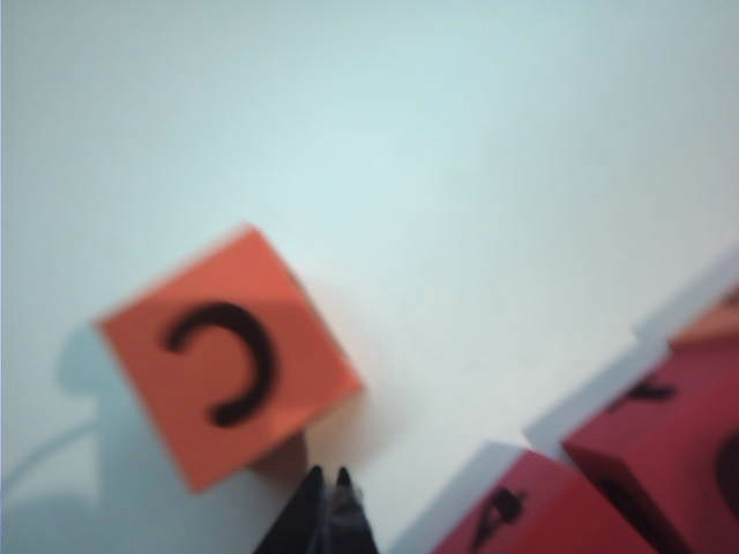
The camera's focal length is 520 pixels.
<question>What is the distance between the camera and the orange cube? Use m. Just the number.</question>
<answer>0.132</answer>
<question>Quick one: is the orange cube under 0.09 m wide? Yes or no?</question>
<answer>Yes</answer>
